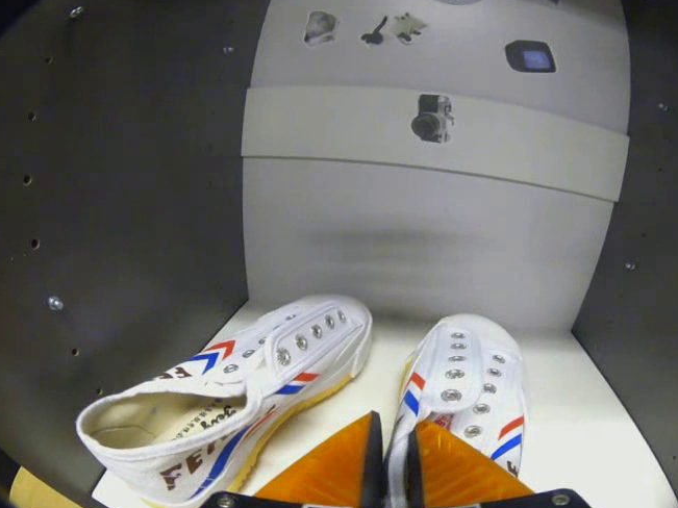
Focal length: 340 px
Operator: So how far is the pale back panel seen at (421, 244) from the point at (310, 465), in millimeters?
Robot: Approximately 217 mm.
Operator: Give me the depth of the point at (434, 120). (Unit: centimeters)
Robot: Approximately 23.8 cm.
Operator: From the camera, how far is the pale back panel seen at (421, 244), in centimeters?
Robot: Approximately 27.6 cm.
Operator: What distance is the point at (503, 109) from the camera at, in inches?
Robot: Approximately 8.7 in.
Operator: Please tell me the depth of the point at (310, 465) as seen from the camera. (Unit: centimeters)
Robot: Approximately 9.7 cm.
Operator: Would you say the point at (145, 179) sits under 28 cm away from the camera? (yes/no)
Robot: Yes.
